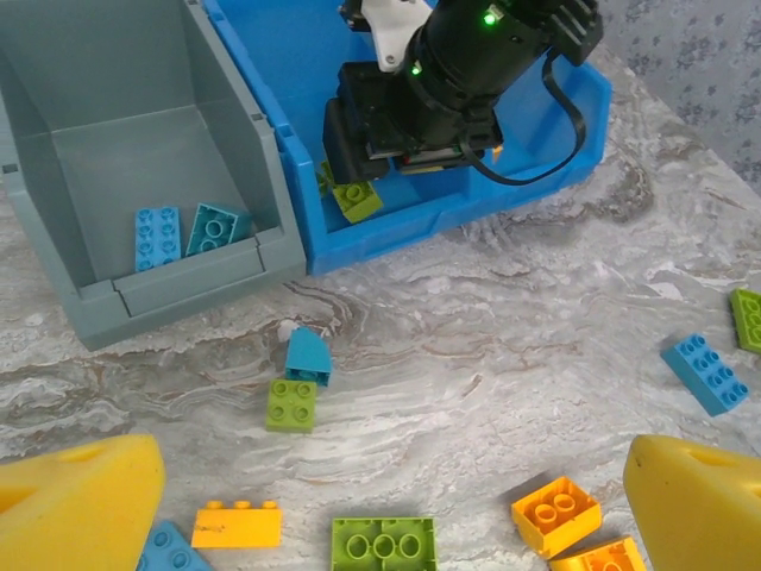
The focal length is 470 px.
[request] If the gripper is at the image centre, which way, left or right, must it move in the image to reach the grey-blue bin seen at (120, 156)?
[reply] left
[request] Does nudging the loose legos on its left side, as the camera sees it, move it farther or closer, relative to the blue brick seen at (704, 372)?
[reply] closer
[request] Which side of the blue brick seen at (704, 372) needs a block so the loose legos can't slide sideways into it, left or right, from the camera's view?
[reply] left
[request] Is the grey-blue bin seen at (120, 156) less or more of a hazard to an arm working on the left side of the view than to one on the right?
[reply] more
